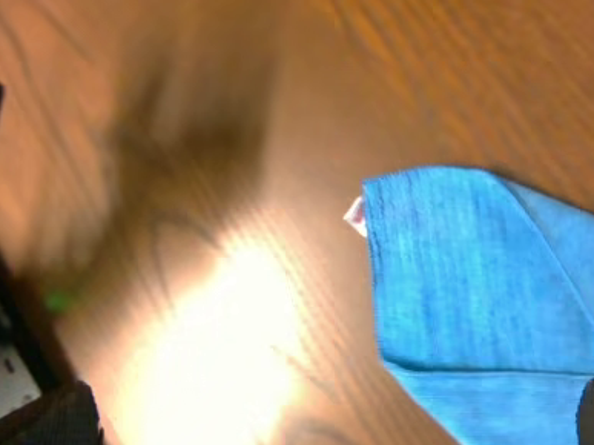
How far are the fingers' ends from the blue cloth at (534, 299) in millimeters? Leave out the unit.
275
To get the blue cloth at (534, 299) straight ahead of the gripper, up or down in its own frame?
down
